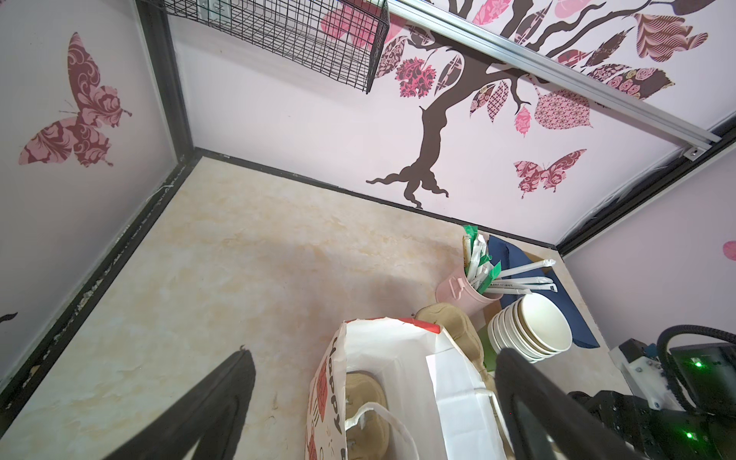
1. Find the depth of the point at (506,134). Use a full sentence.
Looking through the camera, the point at (506,134) is about 652 mm away.
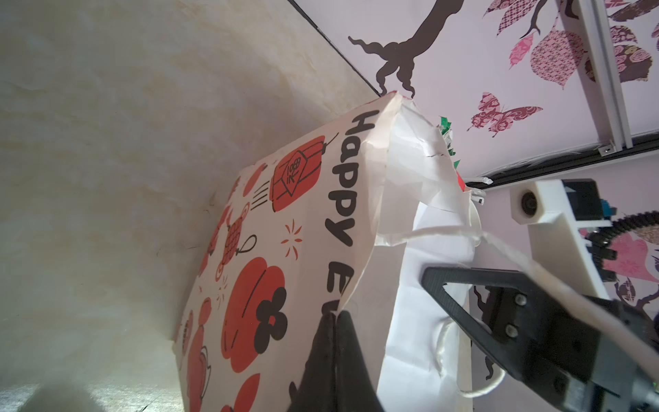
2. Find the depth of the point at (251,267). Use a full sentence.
Looking through the camera, the point at (251,267) is about 149 mm away.
